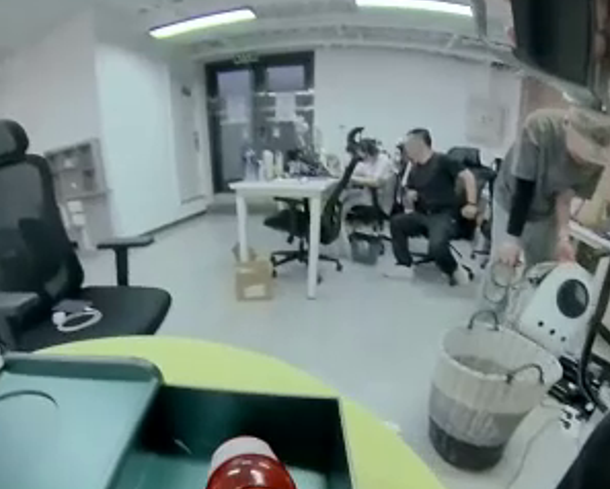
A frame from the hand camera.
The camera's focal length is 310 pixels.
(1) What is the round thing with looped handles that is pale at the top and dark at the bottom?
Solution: It is a basket standing on the floor.
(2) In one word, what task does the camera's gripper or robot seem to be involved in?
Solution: Packing
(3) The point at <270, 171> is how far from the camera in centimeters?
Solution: 248 cm
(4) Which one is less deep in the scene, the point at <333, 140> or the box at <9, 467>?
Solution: the box at <9, 467>
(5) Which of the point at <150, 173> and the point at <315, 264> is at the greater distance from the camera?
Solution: the point at <150, 173>
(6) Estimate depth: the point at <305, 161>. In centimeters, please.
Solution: 322 cm
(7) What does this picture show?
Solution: It shows an office-like room with desks, black chairs and a few people, seen from over a yellow-green table that has a dark green container and a red object with a white top on it.
